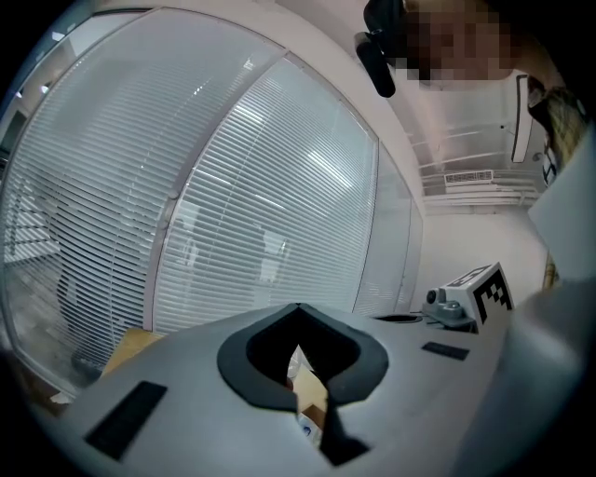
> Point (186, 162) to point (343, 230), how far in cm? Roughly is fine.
77
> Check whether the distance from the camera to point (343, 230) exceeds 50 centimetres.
Yep.
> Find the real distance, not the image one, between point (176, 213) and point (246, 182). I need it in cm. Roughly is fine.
26
